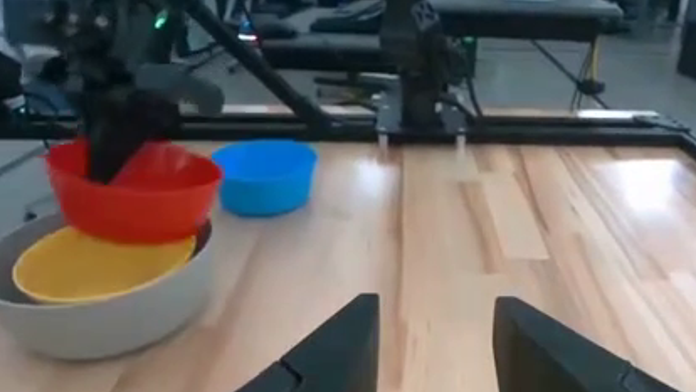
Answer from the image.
farther target (the spot at (332,52), the spot at (137,73)) - The spot at (332,52).
viewer distance to the spot at (590,88) - 128.9 cm.
farthest of the spot at (83,206) and the spot at (611,216) - The spot at (611,216).
the spot at (185,259) depth value - 39.5 cm.
viewer distance to the spot at (417,199) - 59.4 cm.
